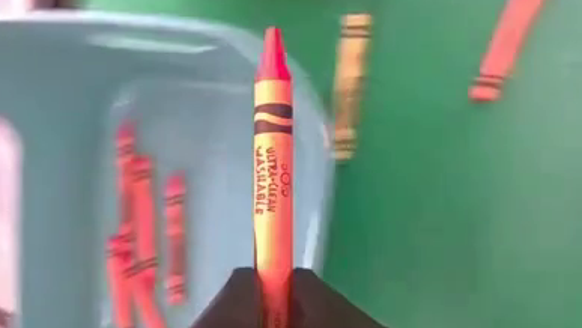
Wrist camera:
What is the true 3D distance from the red crayon seen at x=269, y=190 to the teal tray seen at x=71, y=203?
Answer:
24.6 cm
Distance of the point at x=429, y=170 from the lens?
Answer:
27.5 cm
whats closer to the camera the red crayon seen at x=269, y=190 or the teal tray seen at x=71, y=203
Answer:
The red crayon
Estimate the camera's range to the point at x=154, y=78.
Answer:
30.0 cm
What's the range from the camera to the point at x=530, y=89?
Answer:
25.9 cm
